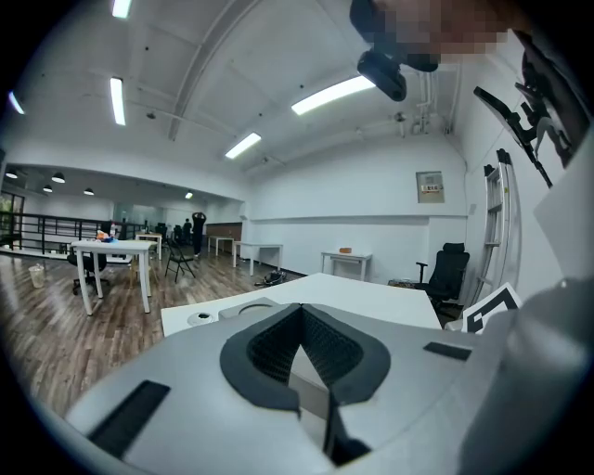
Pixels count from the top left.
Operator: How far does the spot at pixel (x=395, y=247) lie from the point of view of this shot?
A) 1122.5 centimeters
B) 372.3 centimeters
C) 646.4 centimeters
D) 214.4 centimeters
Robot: D
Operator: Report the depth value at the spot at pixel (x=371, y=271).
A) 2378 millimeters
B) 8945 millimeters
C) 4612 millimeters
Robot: A
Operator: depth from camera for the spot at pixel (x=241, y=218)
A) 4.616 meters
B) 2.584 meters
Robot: A
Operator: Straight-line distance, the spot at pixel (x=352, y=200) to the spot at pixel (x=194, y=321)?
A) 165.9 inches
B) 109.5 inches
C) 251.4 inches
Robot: B
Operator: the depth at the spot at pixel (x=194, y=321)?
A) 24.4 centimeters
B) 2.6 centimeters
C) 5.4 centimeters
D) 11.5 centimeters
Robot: A
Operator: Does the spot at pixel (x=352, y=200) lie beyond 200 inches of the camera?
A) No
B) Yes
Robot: A
